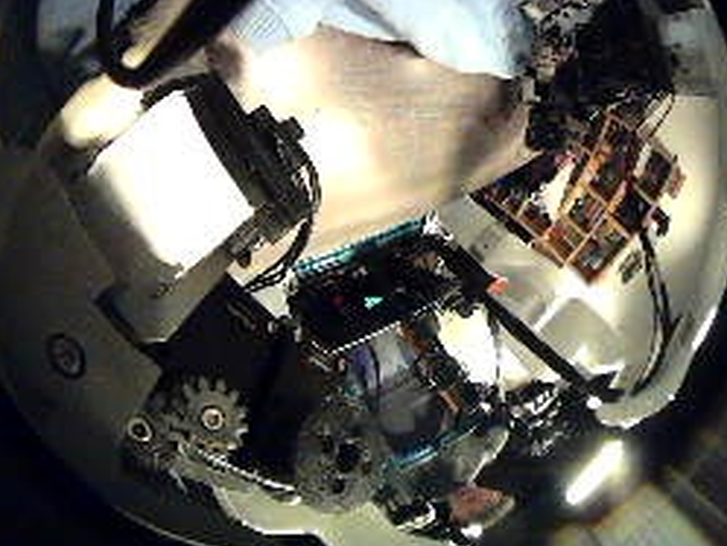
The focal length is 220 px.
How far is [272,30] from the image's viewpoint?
5.8 centimetres

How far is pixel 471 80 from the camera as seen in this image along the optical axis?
0.504ft

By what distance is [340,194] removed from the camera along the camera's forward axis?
20.4 cm

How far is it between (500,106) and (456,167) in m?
0.106

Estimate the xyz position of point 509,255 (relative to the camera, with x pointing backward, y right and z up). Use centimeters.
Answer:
(-38.7, 27.6, 1.2)

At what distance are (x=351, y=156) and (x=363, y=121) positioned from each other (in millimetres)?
33

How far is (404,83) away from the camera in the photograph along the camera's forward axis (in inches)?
5.16

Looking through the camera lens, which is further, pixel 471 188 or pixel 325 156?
pixel 471 188

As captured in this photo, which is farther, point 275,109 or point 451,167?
point 451,167

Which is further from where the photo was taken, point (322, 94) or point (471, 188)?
point (471, 188)

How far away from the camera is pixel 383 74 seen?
4.66 inches

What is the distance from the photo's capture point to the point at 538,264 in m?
0.362

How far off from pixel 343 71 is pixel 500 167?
351 mm

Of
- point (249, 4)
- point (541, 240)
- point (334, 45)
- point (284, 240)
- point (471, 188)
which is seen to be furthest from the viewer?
point (541, 240)

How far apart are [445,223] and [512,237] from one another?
0.493 ft

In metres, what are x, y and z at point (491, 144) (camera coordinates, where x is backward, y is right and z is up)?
(-0.261, 0.197, 0.170)

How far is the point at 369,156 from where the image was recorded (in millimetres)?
181

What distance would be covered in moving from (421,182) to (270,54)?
0.216m

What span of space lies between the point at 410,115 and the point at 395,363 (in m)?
0.821

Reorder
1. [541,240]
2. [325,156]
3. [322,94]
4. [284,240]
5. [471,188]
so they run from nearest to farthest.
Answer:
[322,94]
[325,156]
[284,240]
[471,188]
[541,240]

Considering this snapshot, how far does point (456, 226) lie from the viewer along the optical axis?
456 millimetres

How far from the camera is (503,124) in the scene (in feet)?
0.776

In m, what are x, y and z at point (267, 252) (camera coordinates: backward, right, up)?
(-0.227, -0.102, 0.017)
